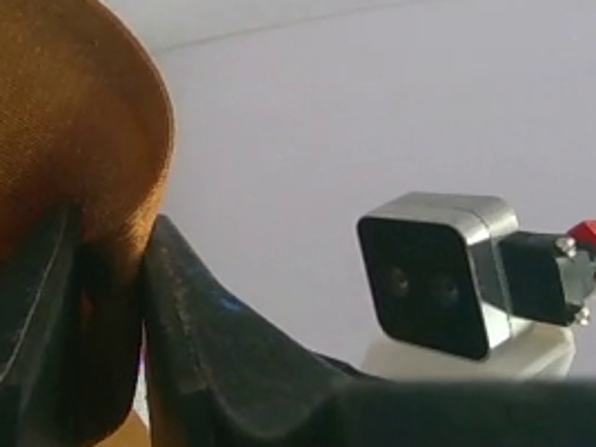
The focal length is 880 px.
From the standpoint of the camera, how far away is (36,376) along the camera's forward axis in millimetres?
79

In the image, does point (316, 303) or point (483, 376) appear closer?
point (483, 376)

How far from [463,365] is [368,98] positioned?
1.422 feet

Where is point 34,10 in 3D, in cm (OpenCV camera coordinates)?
(-4.1, -3.3, 12.9)

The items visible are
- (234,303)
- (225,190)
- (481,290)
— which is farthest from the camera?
(225,190)

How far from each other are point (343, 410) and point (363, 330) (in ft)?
2.140

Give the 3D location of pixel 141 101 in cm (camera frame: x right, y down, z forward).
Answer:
(-2.5, -1.9, 13.6)

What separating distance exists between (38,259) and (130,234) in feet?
0.058

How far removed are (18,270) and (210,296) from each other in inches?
1.01

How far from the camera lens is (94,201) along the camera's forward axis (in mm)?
140

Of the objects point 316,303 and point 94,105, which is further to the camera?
point 316,303

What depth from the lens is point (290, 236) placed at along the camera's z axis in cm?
67.9

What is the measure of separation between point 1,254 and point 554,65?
0.602m

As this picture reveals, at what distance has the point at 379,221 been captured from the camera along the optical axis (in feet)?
0.897

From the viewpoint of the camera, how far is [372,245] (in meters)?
0.279

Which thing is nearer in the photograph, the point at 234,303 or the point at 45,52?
the point at 234,303

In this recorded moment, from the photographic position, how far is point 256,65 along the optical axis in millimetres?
677

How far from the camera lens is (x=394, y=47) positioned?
2.232 feet

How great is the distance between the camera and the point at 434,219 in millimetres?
259

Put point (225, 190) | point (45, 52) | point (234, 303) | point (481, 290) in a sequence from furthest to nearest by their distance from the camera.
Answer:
point (225, 190) → point (481, 290) → point (45, 52) → point (234, 303)

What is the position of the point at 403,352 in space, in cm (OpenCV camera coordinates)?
(3.1, 3.9, 28.6)

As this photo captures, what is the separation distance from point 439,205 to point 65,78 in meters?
0.156

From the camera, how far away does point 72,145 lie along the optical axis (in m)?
0.138
